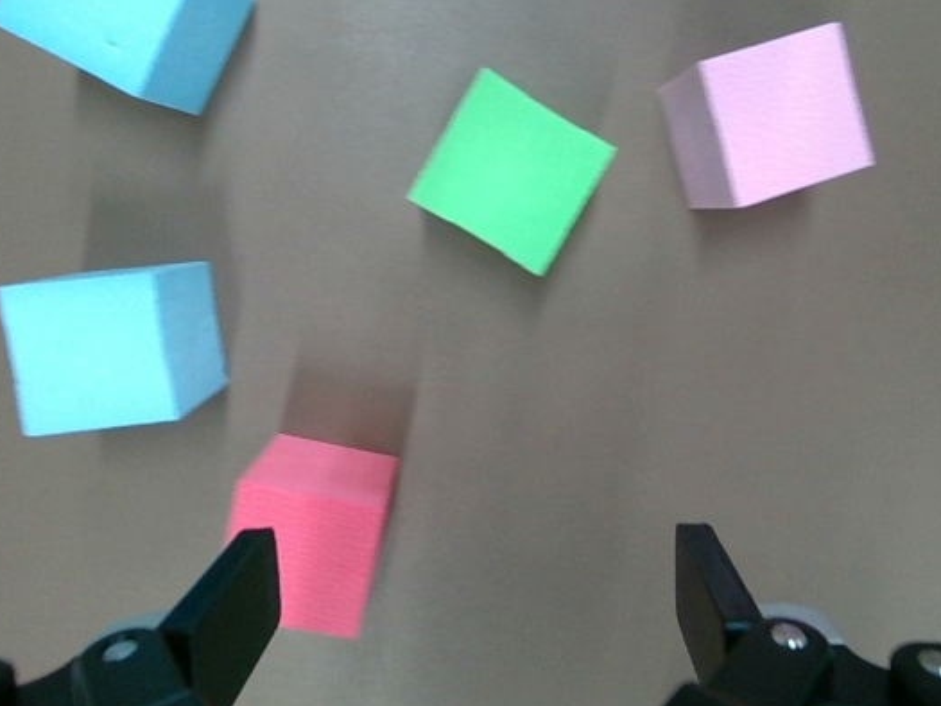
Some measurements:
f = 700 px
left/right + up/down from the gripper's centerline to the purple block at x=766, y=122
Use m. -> right 0.110 m; up 0.111 m
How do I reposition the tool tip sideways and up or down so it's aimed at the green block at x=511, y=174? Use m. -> right 0.008 m; up 0.090 m
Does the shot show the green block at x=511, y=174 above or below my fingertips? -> above
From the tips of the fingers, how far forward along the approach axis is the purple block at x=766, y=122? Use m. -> ~0.126 m
